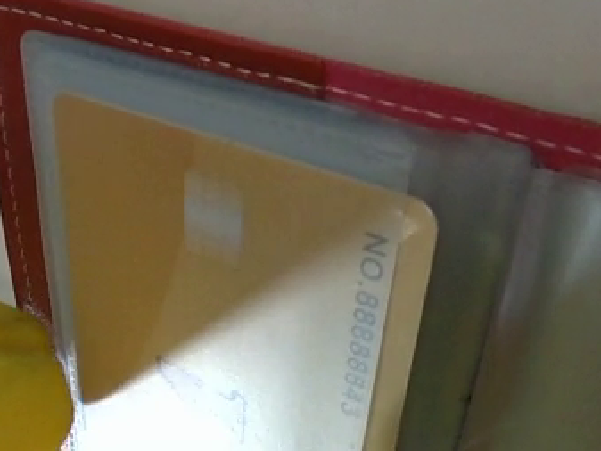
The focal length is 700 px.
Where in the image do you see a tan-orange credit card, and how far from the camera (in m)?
[220,302], 0.089 m

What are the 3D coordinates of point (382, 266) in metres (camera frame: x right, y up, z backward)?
(0.009, -0.004, -0.074)

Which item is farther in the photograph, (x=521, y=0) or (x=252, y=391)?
(x=252, y=391)

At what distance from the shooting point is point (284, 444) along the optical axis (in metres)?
0.091

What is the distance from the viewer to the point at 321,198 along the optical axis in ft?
0.246

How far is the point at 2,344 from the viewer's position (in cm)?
11.2

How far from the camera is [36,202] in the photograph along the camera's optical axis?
112 mm

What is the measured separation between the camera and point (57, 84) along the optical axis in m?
0.093

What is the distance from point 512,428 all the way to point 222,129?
4.8cm

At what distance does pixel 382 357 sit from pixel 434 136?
0.082 feet

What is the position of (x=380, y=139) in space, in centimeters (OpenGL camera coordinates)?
(0.8, 0.8, -7.1)

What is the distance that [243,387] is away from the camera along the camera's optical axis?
0.092 meters

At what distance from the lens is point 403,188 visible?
0.070 metres

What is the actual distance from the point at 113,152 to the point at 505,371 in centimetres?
5.5

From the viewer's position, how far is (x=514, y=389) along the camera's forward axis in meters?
0.078
